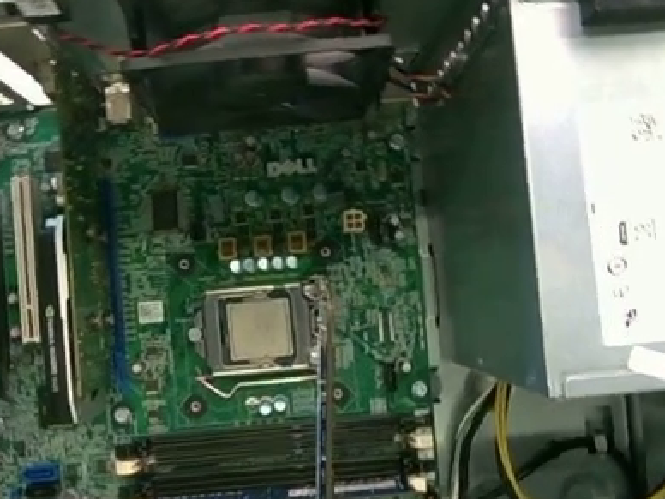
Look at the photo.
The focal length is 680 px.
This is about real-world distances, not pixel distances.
### Measure the straight-line distance from pixel column 340, row 18 to pixel column 403, row 331.
roughly 18.6 cm

### How far from the camera would you say pixel column 257, row 391 is?
Somewhere near 35.3 cm.

### How far does the camera sit from pixel column 203, row 275?
About 35.5 cm.

